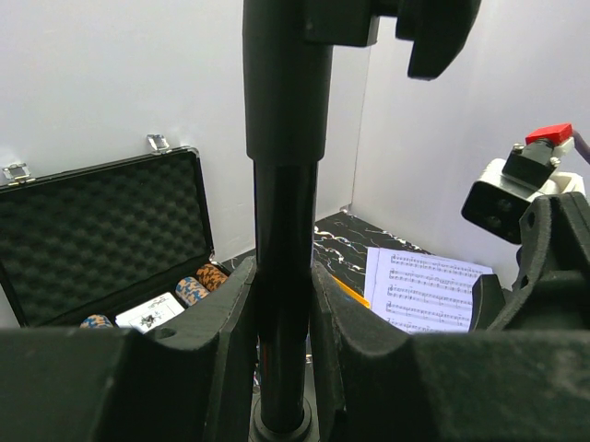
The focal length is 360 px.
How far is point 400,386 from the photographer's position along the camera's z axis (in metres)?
0.04

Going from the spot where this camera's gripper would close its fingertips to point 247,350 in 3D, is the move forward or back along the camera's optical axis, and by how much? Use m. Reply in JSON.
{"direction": "back", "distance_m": 0.045}

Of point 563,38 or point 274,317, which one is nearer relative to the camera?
point 274,317

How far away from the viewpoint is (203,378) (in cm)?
5.0

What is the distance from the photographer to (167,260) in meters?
0.61

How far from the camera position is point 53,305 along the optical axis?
504mm

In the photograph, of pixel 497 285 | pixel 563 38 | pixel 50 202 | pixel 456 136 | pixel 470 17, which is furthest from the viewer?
pixel 456 136

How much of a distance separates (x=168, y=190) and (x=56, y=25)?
0.25 meters

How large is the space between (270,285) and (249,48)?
6.9 centimetres

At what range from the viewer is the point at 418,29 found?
7.6cm

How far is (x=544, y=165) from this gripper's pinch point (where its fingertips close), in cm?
15.9

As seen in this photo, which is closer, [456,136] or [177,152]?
[177,152]

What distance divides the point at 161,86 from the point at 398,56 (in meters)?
0.47

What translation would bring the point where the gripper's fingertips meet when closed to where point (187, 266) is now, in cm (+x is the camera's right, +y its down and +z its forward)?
(-17.3, 5.6, 47.7)

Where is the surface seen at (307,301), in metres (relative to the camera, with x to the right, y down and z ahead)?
(0.007, 0.026, 0.123)

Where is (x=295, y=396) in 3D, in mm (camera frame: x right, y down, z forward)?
(3, 69, 143)

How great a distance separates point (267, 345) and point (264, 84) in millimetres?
88

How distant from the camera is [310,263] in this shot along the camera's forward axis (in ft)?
0.39

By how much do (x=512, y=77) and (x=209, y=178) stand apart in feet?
1.73

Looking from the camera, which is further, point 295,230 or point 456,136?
point 456,136

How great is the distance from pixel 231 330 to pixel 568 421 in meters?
0.06

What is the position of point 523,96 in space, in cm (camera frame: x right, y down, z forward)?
(37.7, -20.5, 57.2)

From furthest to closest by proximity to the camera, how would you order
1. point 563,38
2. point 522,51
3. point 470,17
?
1. point 522,51
2. point 563,38
3. point 470,17

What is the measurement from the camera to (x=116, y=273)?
0.56m

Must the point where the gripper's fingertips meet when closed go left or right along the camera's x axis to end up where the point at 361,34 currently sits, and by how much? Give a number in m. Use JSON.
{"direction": "right", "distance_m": 0.018}

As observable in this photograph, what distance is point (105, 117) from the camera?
489 mm

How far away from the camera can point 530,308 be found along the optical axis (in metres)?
0.14
